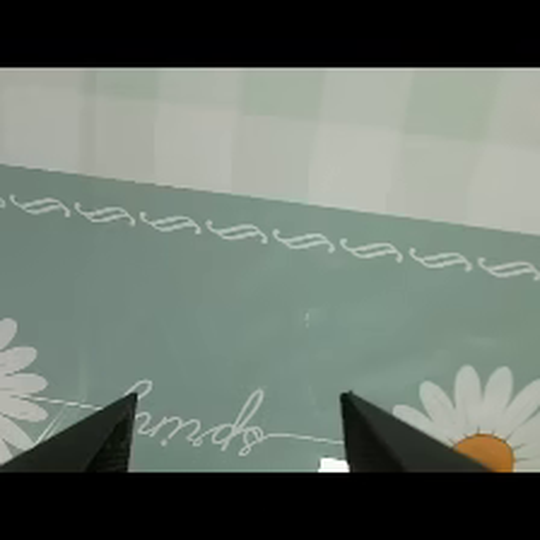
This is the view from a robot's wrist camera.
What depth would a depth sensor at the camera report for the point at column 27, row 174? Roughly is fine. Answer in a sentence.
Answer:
Measured from the camera, the point at column 27, row 174 is 29 centimeters away.
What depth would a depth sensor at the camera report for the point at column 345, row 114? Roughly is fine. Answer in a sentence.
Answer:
Measured from the camera, the point at column 345, row 114 is 27 centimeters away.
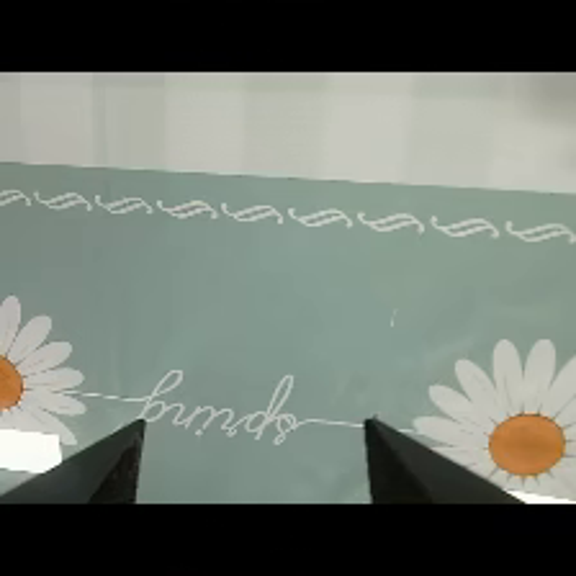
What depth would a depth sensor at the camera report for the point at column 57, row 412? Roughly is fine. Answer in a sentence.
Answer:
Measured from the camera, the point at column 57, row 412 is 38 centimeters away.
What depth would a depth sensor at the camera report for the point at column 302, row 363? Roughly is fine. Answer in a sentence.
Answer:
Measured from the camera, the point at column 302, row 363 is 33 centimeters away.
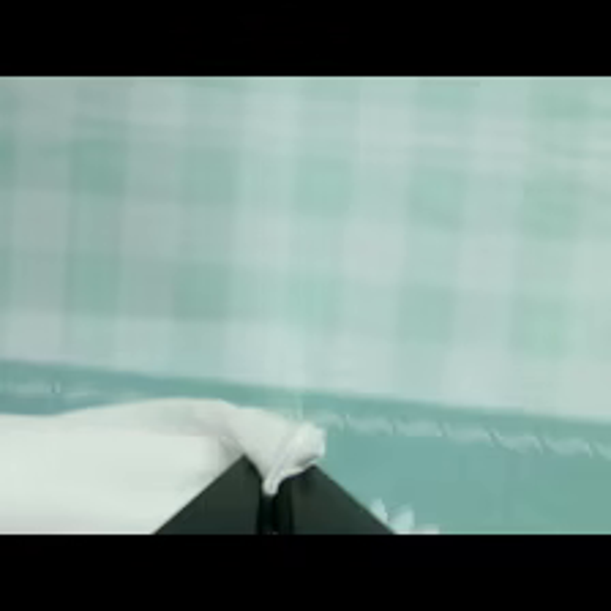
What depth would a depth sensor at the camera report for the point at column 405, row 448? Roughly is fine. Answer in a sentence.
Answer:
Measured from the camera, the point at column 405, row 448 is 46 centimeters away.
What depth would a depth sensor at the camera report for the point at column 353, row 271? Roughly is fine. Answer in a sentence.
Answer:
Measured from the camera, the point at column 353, row 271 is 45 centimeters away.
